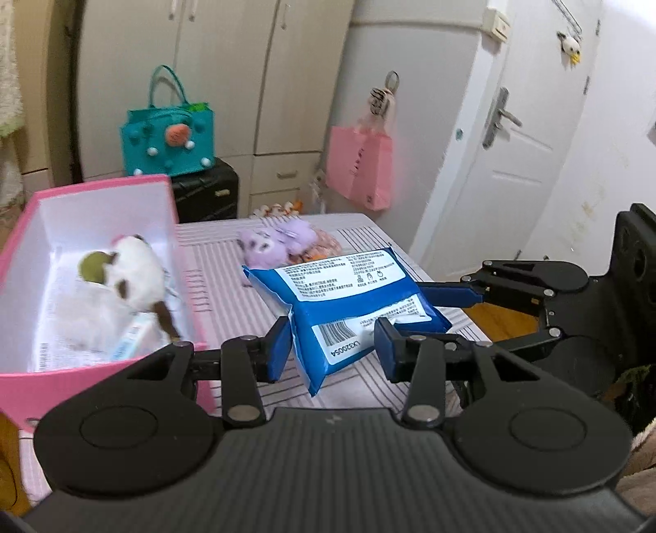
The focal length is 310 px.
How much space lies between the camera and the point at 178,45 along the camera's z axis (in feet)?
2.449

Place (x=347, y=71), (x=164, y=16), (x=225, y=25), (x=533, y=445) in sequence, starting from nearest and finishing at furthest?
(x=533, y=445)
(x=164, y=16)
(x=225, y=25)
(x=347, y=71)

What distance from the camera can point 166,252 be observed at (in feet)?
1.265

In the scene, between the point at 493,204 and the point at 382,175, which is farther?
the point at 493,204

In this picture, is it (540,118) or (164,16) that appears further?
(540,118)

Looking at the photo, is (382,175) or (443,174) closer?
(443,174)

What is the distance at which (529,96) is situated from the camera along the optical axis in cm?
84.7

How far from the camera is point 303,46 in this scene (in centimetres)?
101.1

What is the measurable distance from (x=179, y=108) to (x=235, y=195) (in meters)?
0.366

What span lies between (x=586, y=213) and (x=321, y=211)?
1407 millimetres

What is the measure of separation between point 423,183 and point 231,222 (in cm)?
66.6

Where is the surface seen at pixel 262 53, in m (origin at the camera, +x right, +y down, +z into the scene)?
(-0.256, -0.741, 0.941)

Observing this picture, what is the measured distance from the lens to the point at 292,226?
1.363ft

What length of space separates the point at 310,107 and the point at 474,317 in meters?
1.261

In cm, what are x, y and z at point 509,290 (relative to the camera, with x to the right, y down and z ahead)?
(12.1, 2.6, 18.3)

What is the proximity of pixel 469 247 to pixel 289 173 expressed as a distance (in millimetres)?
863

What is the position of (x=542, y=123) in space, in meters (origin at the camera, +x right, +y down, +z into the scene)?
(0.881, -0.540, 0.967)

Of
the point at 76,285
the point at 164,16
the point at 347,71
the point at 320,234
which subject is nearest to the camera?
the point at 76,285

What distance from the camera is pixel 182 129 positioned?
0.757 meters

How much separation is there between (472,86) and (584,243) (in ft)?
3.753

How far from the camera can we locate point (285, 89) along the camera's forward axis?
42.96 inches

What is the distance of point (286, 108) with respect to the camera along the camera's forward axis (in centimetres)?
115.0

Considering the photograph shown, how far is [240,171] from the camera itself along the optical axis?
3.950 feet
